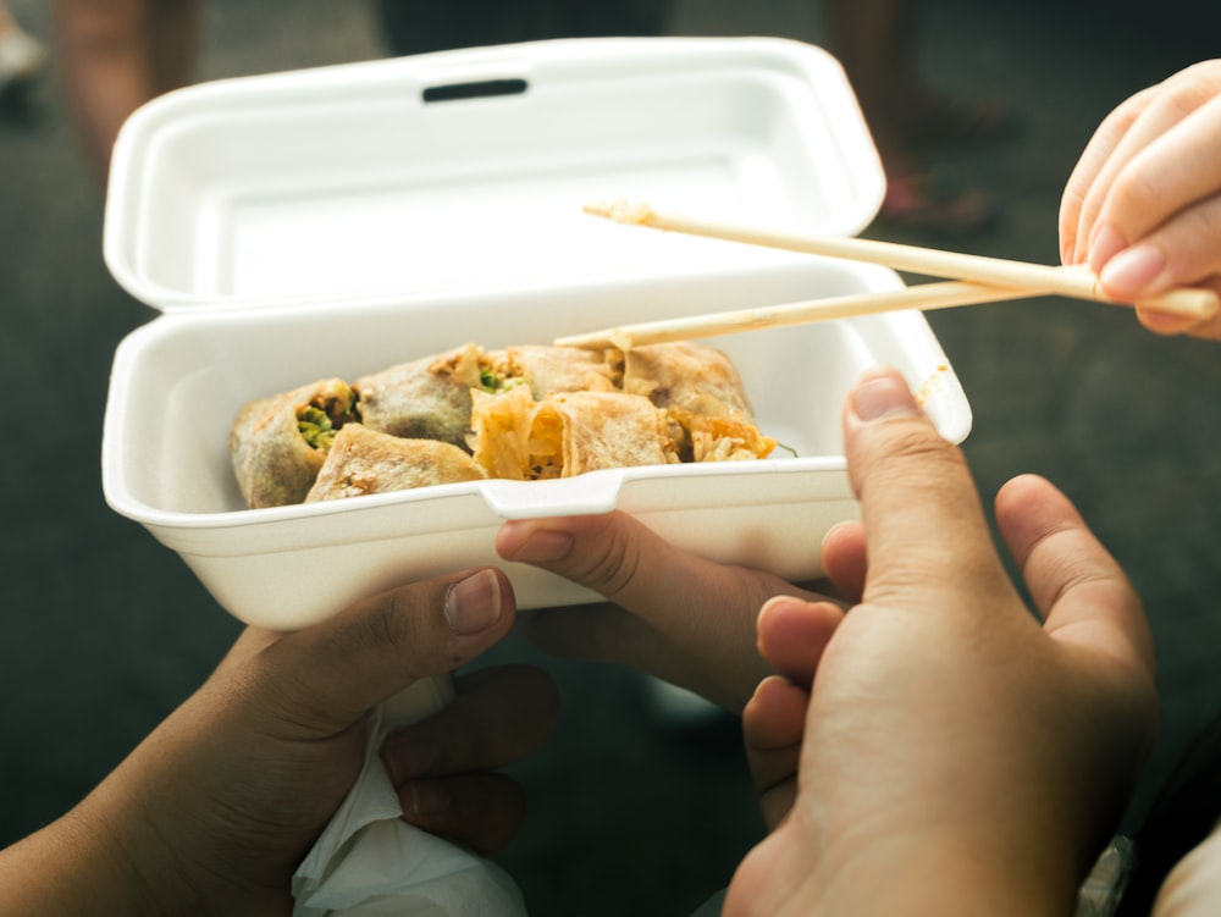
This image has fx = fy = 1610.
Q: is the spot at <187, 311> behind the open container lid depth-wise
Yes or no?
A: no
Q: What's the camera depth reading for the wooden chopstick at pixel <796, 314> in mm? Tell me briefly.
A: About 326 millimetres from the camera.
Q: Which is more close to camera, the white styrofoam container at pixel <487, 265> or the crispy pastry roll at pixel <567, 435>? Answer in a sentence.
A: That's the crispy pastry roll.
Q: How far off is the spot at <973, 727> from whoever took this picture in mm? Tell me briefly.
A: 238 millimetres.
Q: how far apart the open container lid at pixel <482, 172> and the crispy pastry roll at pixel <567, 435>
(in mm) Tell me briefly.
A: Estimated: 121 millimetres.
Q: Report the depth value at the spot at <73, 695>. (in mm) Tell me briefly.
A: Approximately 479 millimetres.
